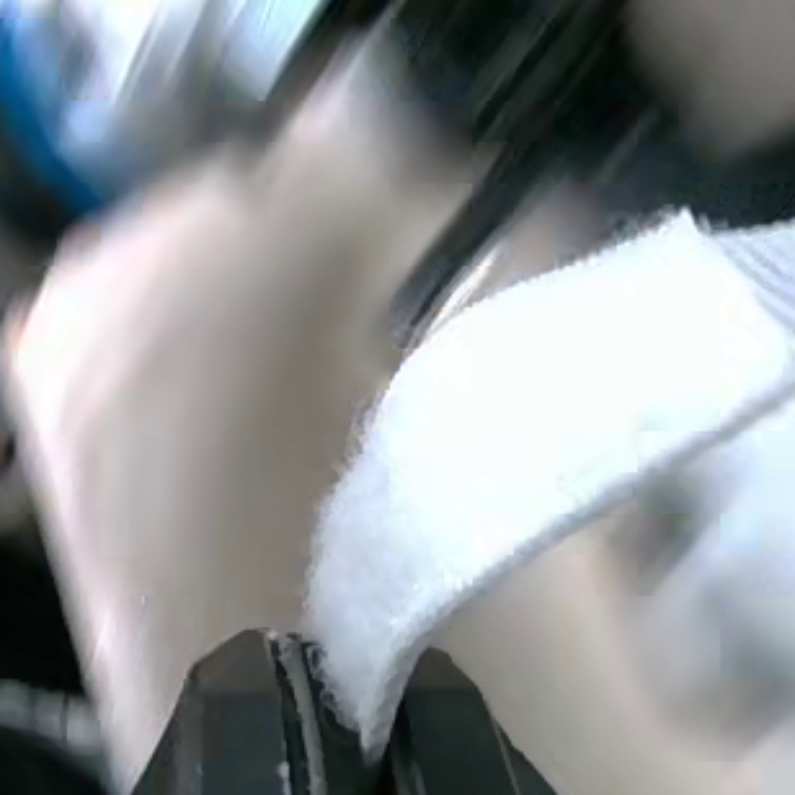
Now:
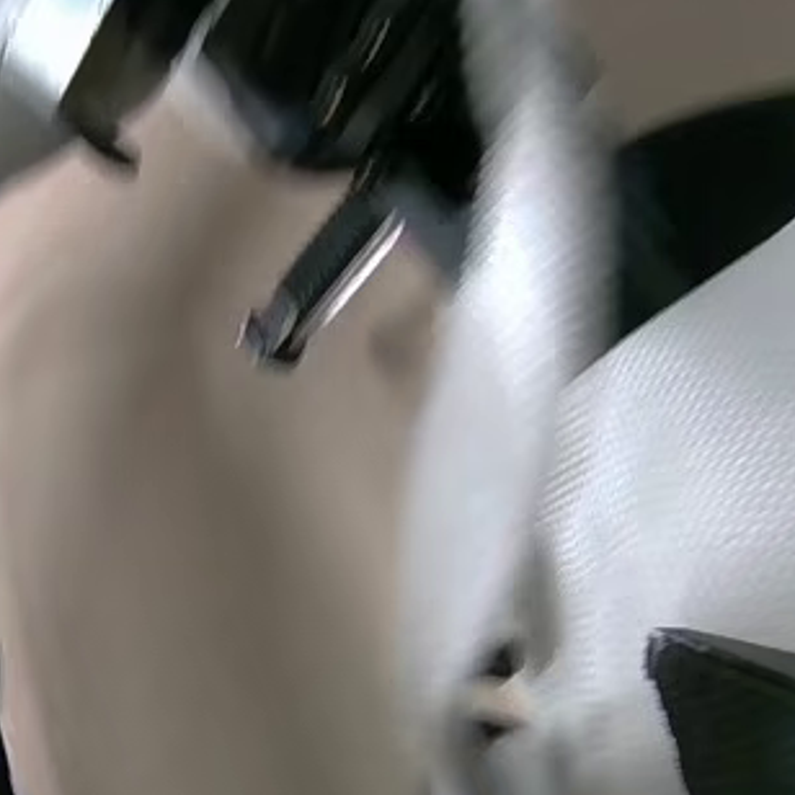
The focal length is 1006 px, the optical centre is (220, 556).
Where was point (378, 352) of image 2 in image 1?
hidden
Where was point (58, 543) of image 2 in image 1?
[181, 540]
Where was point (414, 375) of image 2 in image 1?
hidden
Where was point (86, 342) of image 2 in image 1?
[208, 360]
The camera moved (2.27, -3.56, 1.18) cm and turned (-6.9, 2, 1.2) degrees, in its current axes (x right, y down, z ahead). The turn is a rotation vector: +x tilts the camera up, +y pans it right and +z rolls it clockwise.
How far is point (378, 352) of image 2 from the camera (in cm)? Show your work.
Match in image 1: hidden, so can't triangulate
Estimated depth ≈ 20.8 cm
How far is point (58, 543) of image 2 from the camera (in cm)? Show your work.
Match in image 1: (181, 540)
Lens distortion: small
With the camera's turn undone = (181, 540) rotated by (6.9, -2, -1.2) degrees = (144, 419)
Shift in y = 419 - 543 = -124 px
Pixels from centre = 419 - 556 = -137 px
Depth = (focal length · move down - pixels from centre · move ahead) / shift = (1006 · (-3.56) - (-137) · 1.18) / (-124) = (-3581.36 - (-161.66)) / (-124) = -3419.7 / (-124) = 27.6 cm
